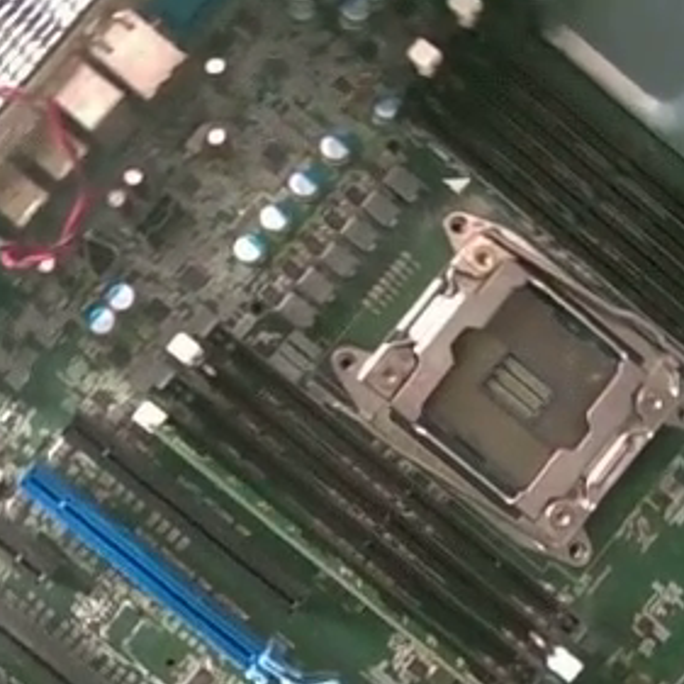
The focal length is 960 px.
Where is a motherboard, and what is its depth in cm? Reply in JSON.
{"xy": [410, 400], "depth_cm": 29.7}
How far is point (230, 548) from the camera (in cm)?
29.2
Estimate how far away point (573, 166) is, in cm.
30.6
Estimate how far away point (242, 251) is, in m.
0.29
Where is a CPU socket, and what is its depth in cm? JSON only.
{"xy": [514, 383], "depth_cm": 30.6}
